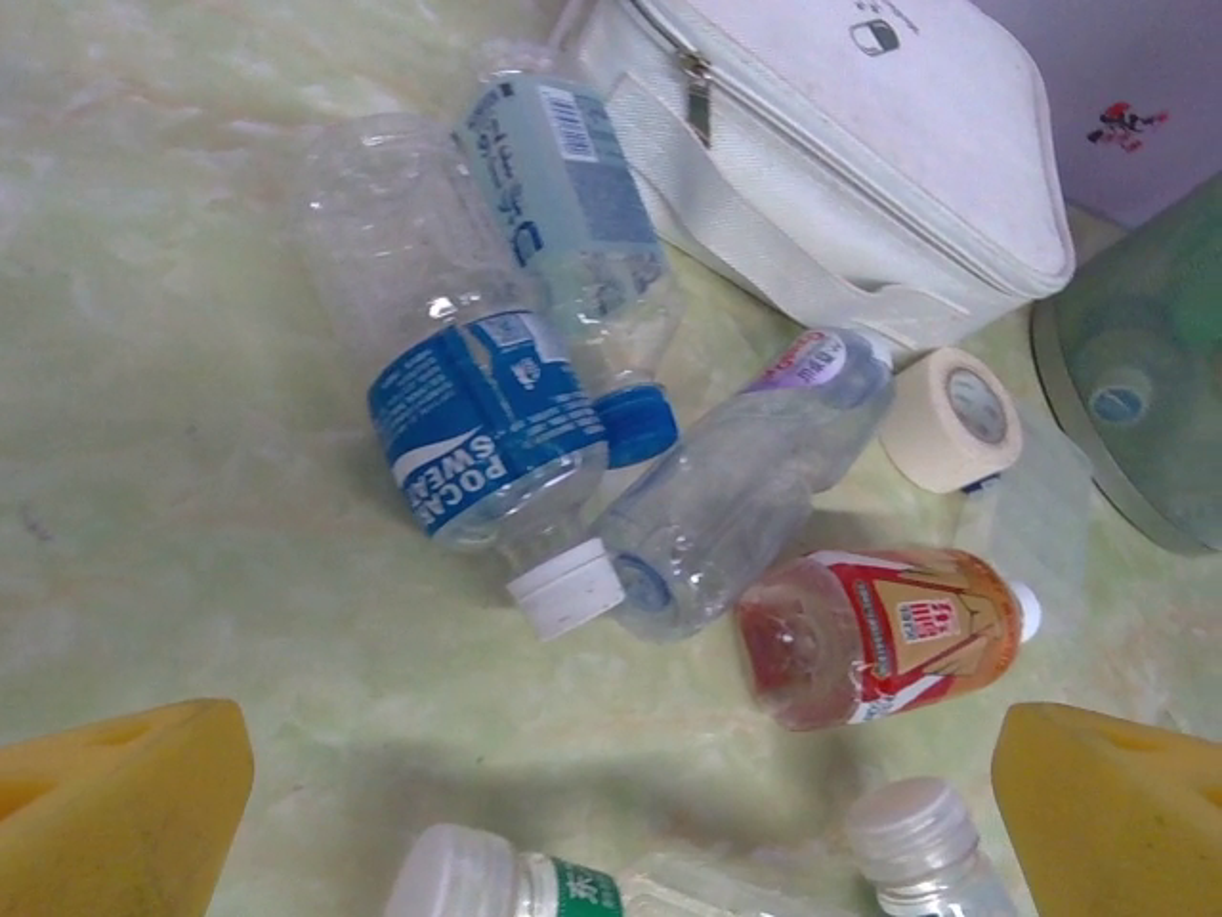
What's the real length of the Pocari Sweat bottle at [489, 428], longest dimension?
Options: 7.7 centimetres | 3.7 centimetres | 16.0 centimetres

16.0 centimetres

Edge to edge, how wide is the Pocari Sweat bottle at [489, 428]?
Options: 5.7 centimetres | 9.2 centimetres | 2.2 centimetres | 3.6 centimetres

5.7 centimetres

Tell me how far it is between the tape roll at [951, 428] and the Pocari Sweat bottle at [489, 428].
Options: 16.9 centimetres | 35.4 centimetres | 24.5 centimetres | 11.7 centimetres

24.5 centimetres

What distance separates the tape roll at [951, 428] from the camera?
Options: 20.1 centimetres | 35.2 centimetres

35.2 centimetres

